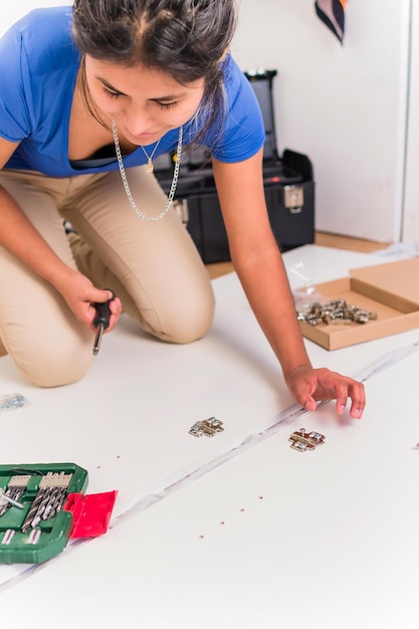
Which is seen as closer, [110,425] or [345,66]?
[110,425]

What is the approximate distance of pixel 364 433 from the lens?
1.07 metres

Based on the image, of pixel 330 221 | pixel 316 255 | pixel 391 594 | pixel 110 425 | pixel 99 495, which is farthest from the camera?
pixel 330 221

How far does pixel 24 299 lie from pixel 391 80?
1.58 m

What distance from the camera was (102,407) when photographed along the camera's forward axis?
4.04 ft

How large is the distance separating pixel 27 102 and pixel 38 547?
0.72m

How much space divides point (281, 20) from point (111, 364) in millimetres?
1699

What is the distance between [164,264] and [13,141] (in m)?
0.48

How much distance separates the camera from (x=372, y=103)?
2.30 meters

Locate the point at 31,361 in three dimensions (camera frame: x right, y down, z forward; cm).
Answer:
(-37, 10, 129)

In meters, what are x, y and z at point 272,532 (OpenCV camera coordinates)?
(0.09, 0.30, 0.86)

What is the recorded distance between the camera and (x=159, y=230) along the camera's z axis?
4.97ft

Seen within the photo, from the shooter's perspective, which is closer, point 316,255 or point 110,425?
point 110,425

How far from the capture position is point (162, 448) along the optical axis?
1.08 meters

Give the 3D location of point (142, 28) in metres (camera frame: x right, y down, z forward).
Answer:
(-0.08, -0.35, 0.76)

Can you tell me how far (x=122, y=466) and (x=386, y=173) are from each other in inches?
68.0

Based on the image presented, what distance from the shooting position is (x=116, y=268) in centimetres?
152

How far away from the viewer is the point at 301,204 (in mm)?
2316

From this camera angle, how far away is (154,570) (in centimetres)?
81

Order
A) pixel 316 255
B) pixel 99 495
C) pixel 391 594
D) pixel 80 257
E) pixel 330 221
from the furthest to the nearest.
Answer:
pixel 330 221, pixel 316 255, pixel 80 257, pixel 99 495, pixel 391 594

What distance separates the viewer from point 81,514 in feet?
2.94

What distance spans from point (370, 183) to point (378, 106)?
0.29 meters

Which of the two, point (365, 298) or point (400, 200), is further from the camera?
point (400, 200)
